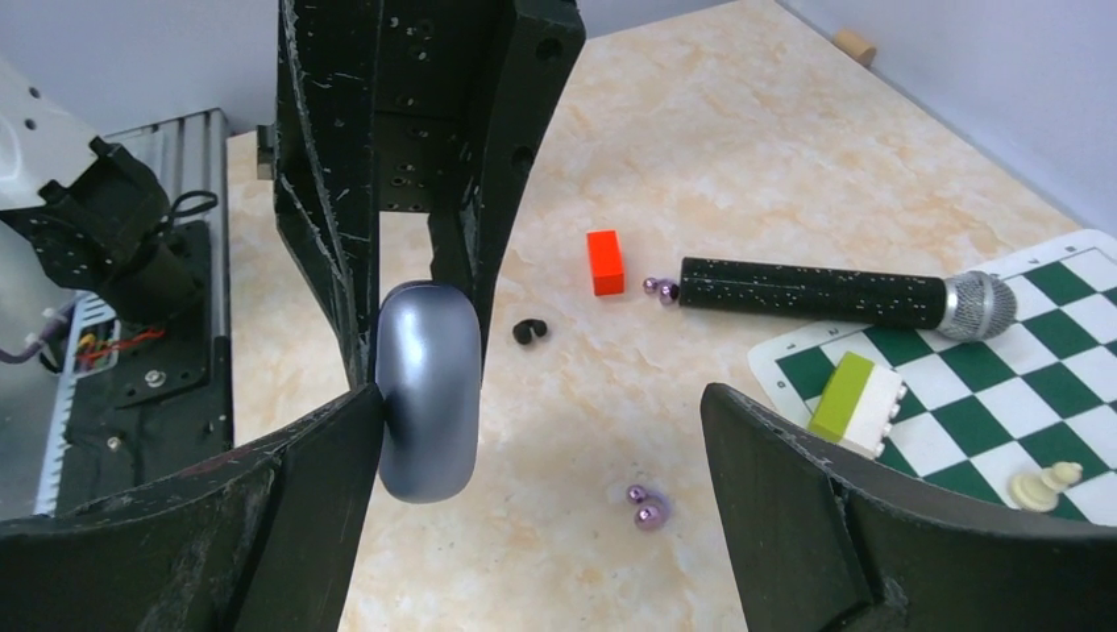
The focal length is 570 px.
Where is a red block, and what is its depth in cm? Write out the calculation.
Pixel: (605, 261)
Opposite edges: (602, 230), (610, 295)
Size in the image = √((610 − 602)² + (295 − 230)²) = 65 px
Real size ≈ 5.6 cm
Distance = focal length × real size / size in the image = 570 × 5.6 / 65 = 49.1 cm
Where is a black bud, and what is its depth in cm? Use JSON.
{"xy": [524, 332], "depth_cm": 44.5}
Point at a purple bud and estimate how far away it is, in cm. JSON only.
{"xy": [646, 507], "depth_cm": 35.7}
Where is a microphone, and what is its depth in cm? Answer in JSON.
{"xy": [817, 290], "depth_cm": 41.6}
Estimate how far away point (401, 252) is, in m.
0.519
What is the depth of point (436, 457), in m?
0.149
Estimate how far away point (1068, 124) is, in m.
0.490
